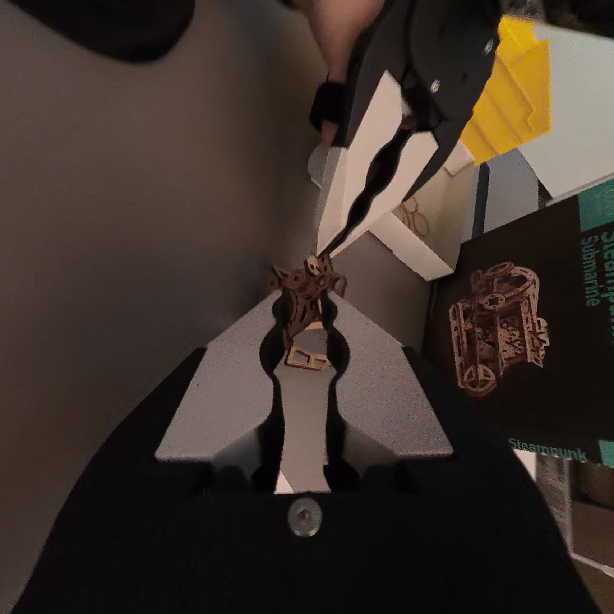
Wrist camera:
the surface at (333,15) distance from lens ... 17.4 centimetres.
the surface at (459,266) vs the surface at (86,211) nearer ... The surface at (86,211).
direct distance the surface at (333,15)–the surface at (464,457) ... 23.3 centimetres.
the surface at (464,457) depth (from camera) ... 6.2 centimetres.
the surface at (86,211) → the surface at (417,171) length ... 20.2 centimetres.
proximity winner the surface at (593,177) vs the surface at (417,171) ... The surface at (417,171).
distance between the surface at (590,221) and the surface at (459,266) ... 10.4 centimetres.
